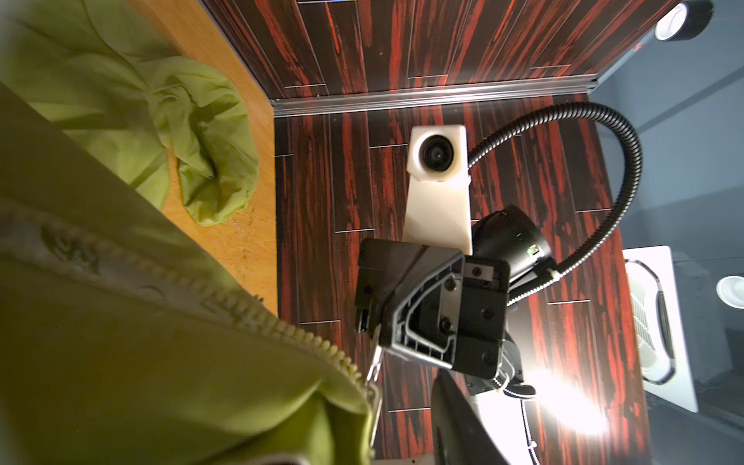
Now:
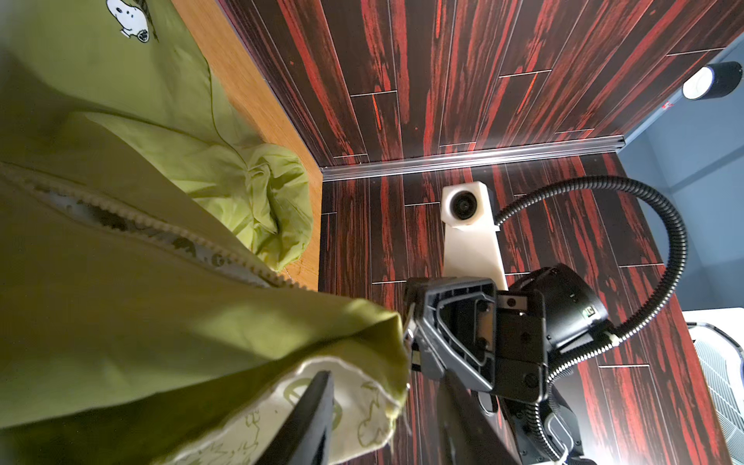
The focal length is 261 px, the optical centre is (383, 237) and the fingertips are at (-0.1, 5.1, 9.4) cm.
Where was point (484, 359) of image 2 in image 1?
[447, 343]
